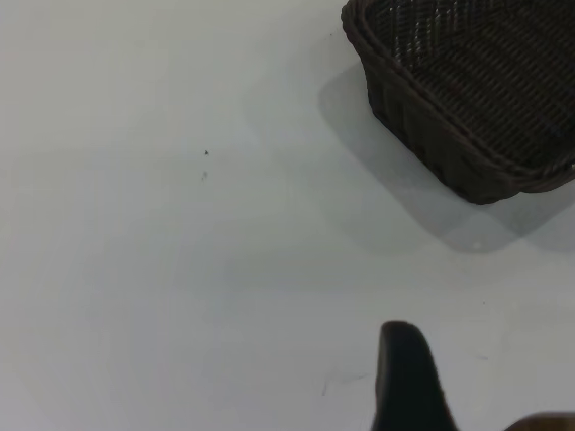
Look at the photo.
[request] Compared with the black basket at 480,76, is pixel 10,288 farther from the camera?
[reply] no
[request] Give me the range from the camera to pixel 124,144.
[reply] 51.9 centimeters
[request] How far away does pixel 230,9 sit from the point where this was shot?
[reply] 59.0 centimeters
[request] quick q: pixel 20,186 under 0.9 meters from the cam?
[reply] yes
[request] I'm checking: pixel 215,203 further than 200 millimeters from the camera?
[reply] yes
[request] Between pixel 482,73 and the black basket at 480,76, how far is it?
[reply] 0.4 centimeters
